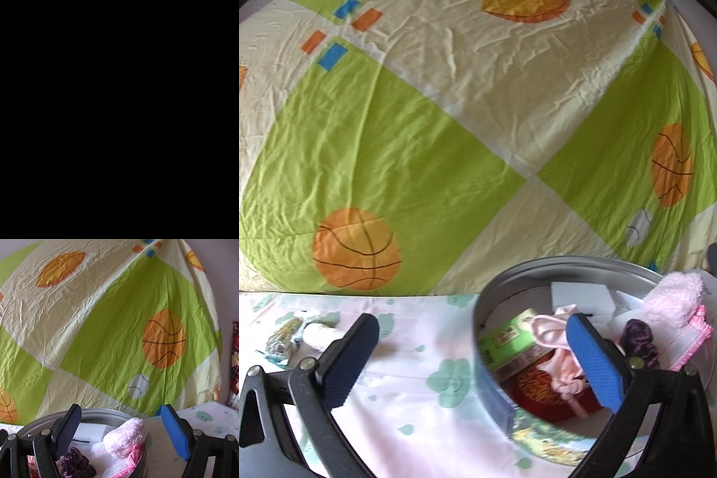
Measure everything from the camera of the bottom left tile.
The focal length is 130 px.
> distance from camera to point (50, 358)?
29.2 cm
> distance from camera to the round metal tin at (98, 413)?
30.3 cm
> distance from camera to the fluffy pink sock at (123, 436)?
14.5 cm
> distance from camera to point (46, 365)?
29.2 cm
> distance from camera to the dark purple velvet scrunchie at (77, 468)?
12.1 cm
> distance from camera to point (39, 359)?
28.6 cm
